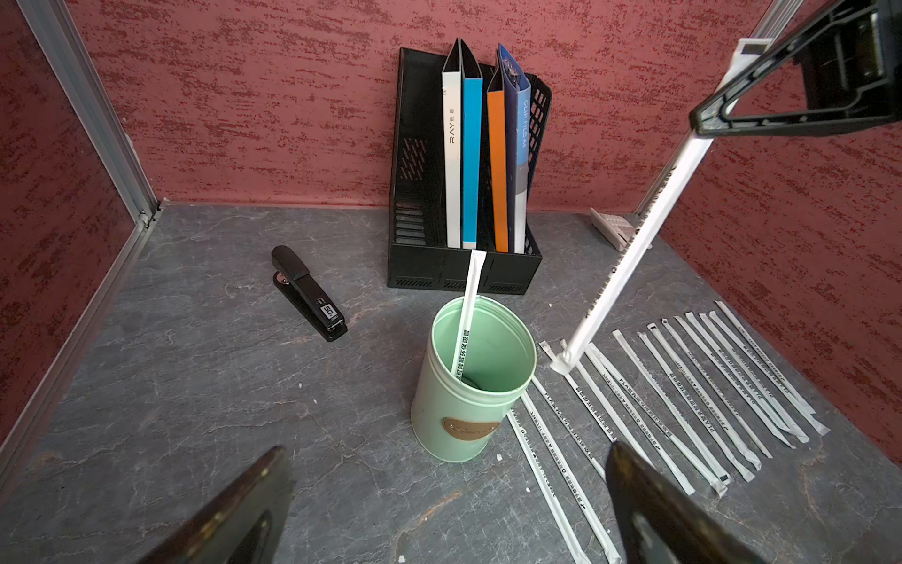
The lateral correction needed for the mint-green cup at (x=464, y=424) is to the right.
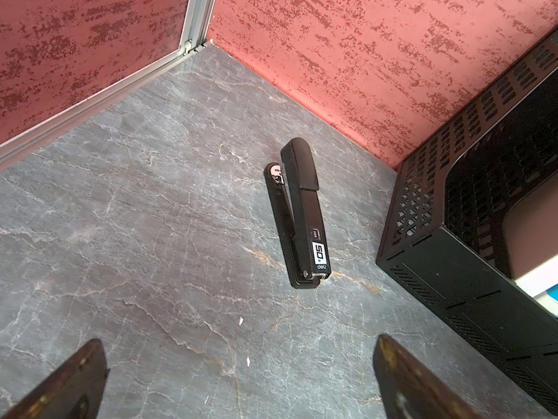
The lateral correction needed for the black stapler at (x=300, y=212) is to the right.
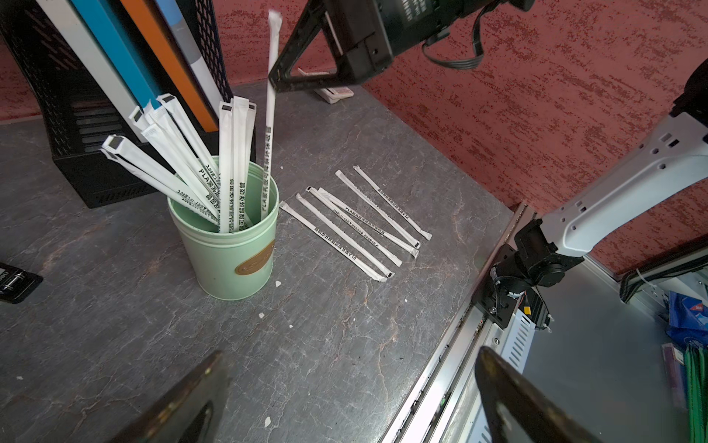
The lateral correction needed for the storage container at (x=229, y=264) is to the left.
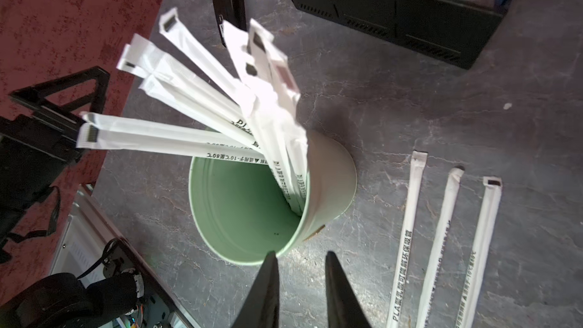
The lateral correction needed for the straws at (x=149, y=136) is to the left.
